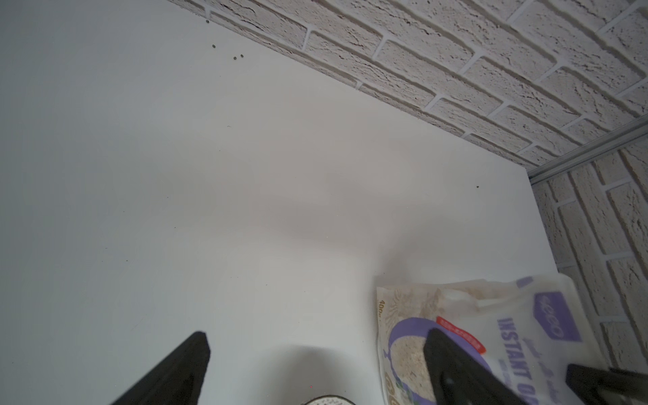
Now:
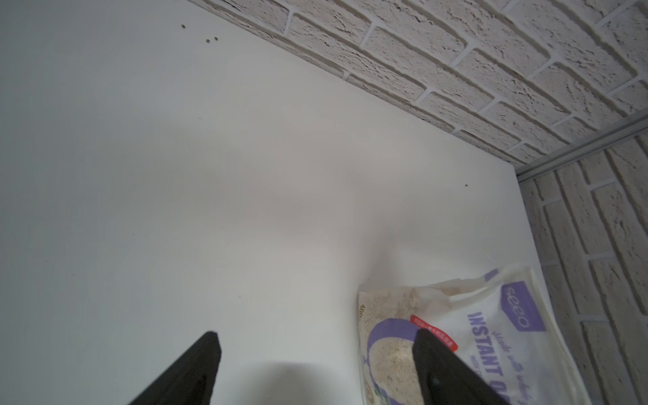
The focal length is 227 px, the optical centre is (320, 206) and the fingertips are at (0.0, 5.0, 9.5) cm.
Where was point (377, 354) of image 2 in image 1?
[399, 351]
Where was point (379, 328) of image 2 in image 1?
[402, 326]
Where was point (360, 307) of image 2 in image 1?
[379, 303]
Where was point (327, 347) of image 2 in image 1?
[346, 336]
